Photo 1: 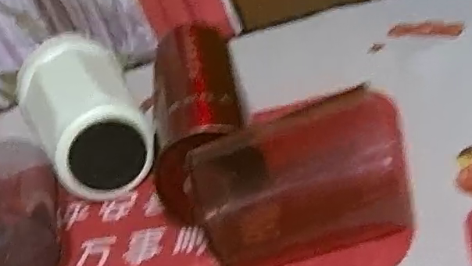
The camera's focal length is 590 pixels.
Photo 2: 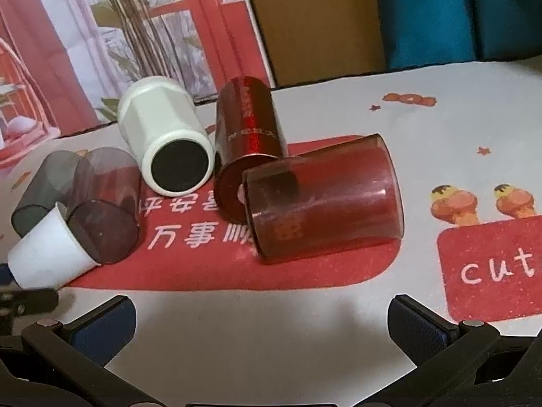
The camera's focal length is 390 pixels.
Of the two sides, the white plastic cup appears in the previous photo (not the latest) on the left.
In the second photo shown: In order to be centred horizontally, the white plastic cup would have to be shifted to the right.
